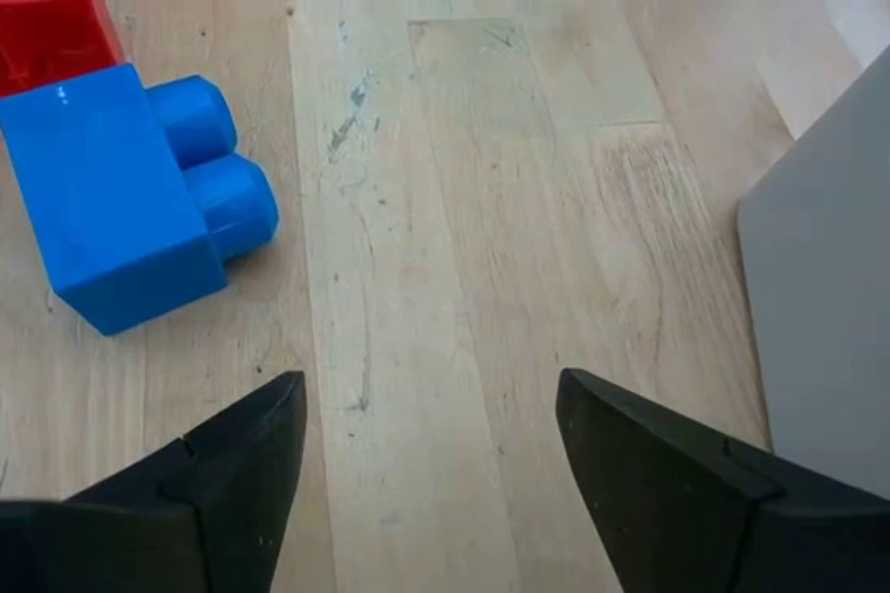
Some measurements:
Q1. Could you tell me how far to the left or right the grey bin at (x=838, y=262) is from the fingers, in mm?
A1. For the grey bin at (x=838, y=262): 108 mm right.

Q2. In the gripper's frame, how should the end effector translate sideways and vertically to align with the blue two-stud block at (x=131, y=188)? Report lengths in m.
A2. Move 0.074 m left and 0.035 m up.

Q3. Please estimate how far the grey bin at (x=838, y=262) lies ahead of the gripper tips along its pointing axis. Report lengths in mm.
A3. Around 35 mm forward.

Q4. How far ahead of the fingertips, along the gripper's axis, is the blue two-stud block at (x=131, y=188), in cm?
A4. Roughly 4.0 cm.

